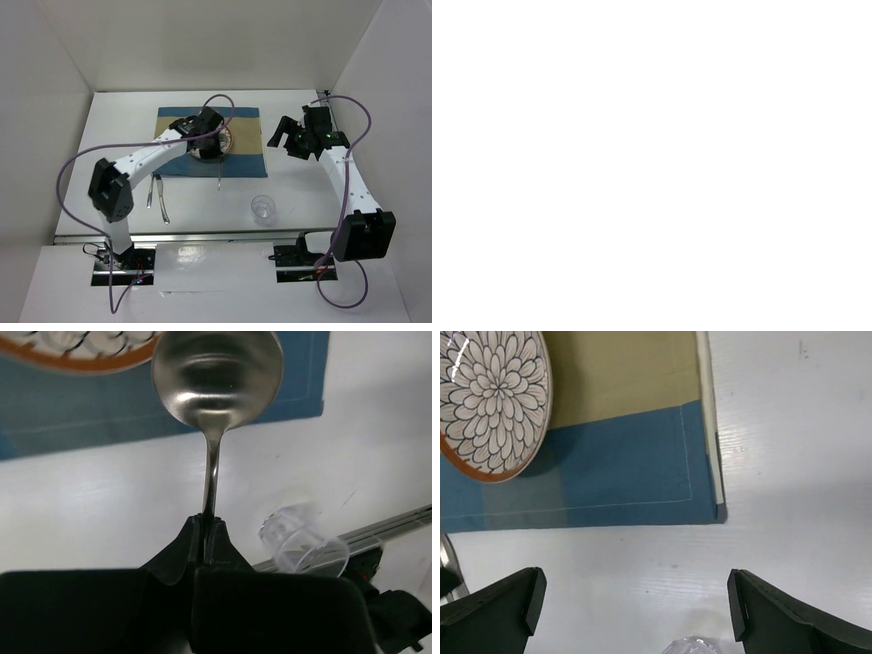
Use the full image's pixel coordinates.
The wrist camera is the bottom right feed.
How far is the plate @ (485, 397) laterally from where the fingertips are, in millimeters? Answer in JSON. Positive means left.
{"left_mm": 187}

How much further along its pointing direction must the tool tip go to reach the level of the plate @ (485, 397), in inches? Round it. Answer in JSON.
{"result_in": 11}

